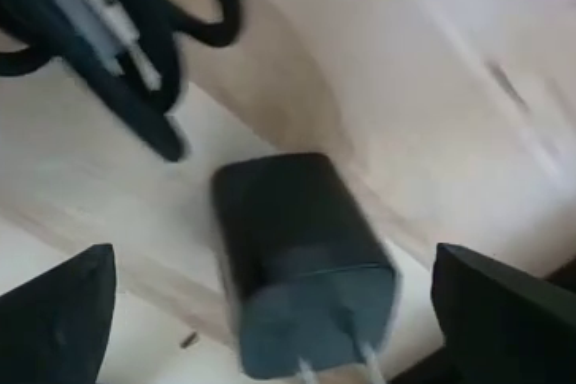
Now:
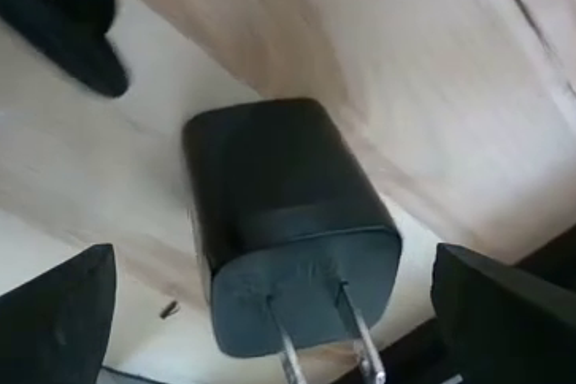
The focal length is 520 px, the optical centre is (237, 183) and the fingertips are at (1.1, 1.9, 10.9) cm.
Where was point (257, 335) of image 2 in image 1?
[277, 358]
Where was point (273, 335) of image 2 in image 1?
[291, 359]
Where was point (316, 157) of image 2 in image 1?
[325, 203]
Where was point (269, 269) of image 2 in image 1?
[287, 301]
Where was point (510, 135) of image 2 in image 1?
[495, 184]
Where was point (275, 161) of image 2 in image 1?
[292, 206]
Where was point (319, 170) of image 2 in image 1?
[328, 214]
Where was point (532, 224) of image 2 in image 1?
[521, 261]
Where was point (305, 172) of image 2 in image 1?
[316, 215]
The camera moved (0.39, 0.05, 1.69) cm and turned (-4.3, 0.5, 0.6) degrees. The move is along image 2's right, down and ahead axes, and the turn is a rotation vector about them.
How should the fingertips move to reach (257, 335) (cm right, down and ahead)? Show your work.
Same point in image 1: (277, 358)
Lens distortion: small
Corrected for the turn = (277, 358) rotated by (4.3, -0.5, -0.6) degrees = (273, 315)
Disparity in y = 315 − 335 = -20 px
Pixels from centre = 315 − 183 = 132 px
Depth = (focal length × move down − pixels from centre × move ahead) ÷ disparity = (520 × 0.05 − 132 × 1.69) ÷ (-20) = (26 − 223.08) ÷ (-20) = -197.08 ÷ (-20) = 9.9 cm
Right of the camera = (x − centre x) × depth ÷ focal length = (257 − 237) × 9.9 ÷ 520 = 0.4 cm
Down from the camera = (y − centre y) × depth ÷ focal length = (335 − 183) × 9.9 ÷ 520 = 2.9 cm
From the fingertips = (right, down, depth) − fingertips = (0.4, 2.9, 9.9) − (1.1, 1.9, 10.9) = (-0.7, 1.0, -1.0) cm
Would closing now pinch that exact spot? yes
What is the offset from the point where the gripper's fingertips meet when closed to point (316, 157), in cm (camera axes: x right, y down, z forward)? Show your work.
Same point in image 1: (325, 203)
Lens distortion: small
Corrected for the turn = (325, 203) rotated by (4.3, -0.5, -0.6) degrees = (320, 163)
Disparity in y = 163 − 157 = 6 px, too small to triangulate
Estimated depth ≈ 9.4 cm
Right of the camera = (x − centre x) × depth ÷ focal length = (316 − 237) × 9.4 ÷ 520 = 1.4 cm
Down from the camera = (y − centre y) × depth ÷ focal length = (157 − 183) × 9.4 ÷ 520 = -0.5 cm
From the fingertips = (right, down, depth) − fingertips = (1.4, -0.5, 9.4) − (1.1, 1.9, 10.9) = (0.3, -2.4, -1.5) cm
Would closing now pinch that exact spot? no
